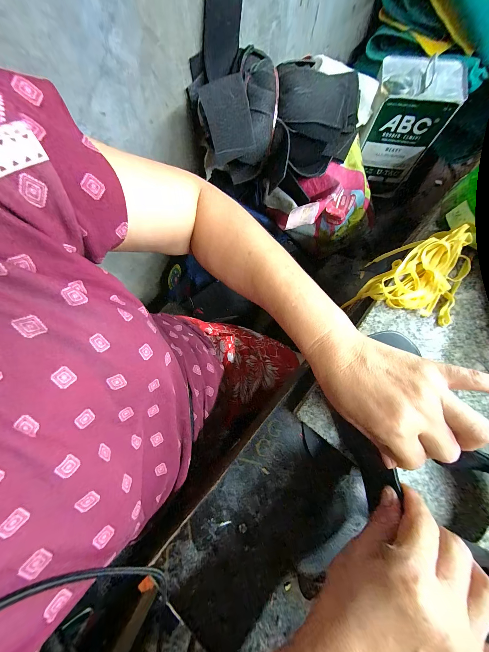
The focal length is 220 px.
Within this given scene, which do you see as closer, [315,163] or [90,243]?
[90,243]

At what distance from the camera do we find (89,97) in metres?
0.318

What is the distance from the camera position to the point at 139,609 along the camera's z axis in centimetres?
59.6

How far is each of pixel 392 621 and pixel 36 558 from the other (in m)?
0.227

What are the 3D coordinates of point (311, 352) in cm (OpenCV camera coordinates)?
(5.8, 2.3, 19.4)

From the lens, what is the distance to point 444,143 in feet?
2.073

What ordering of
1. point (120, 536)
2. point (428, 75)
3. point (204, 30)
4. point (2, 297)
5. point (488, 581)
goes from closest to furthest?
point (2, 297) → point (488, 581) → point (120, 536) → point (204, 30) → point (428, 75)

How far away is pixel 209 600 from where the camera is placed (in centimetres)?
22.7

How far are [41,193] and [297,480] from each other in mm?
331

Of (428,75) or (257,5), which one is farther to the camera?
(428,75)

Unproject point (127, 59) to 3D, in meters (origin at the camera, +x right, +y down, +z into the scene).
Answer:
(-0.162, -0.369, 0.308)

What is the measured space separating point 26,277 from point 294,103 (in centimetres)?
45.0

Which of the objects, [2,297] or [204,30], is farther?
[204,30]

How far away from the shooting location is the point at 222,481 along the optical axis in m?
0.252

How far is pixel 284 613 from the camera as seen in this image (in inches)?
8.72

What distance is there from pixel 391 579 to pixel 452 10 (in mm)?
999

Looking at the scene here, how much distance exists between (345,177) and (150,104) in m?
0.363

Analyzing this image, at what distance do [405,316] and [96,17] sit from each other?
51.6 centimetres

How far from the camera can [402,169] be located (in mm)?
540

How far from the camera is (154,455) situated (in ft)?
0.831

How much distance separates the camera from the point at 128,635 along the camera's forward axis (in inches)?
21.73

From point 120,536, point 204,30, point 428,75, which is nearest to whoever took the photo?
point 120,536

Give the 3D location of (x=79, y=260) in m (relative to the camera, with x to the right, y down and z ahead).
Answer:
(-0.123, -0.049, 0.166)
